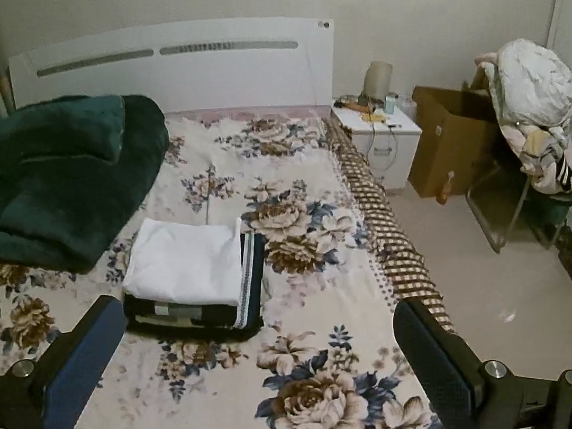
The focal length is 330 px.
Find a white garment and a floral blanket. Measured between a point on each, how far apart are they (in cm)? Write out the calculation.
White garment: pixel (179, 264), depth ≈ 66.1 cm
Floral blanket: pixel (314, 419), depth ≈ 55.0 cm
Difference across the image ≈ 41.8 cm
Depth difference = 66.1 - 55.0 = 11.1 cm
Straight-line distance = √(difference across the image² + depth difference²) = √(41.8² + 11.1²) = 43.2 cm
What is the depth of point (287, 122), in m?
1.55
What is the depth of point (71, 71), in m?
1.47
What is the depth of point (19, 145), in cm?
92.2
